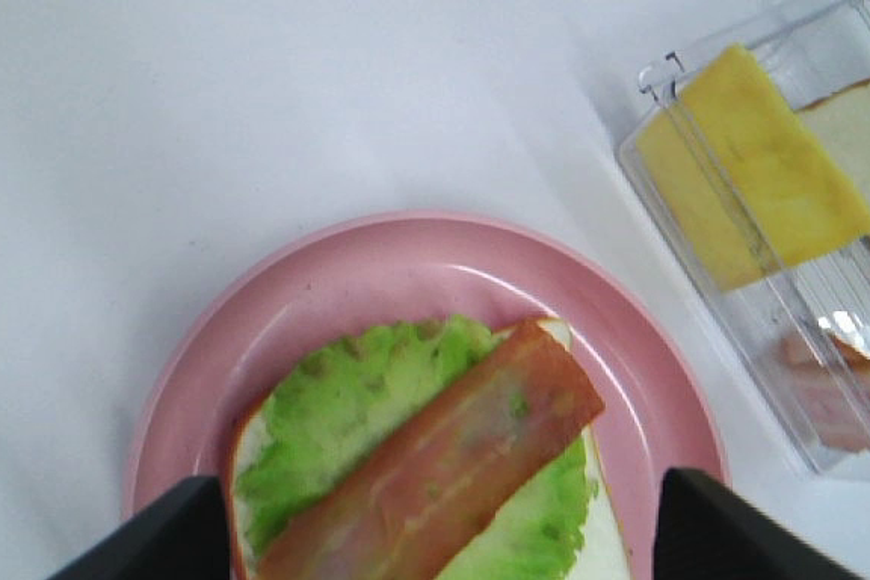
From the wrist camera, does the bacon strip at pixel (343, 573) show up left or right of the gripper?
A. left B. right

A.

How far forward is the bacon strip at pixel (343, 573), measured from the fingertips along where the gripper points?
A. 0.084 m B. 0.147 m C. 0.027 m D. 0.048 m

A.

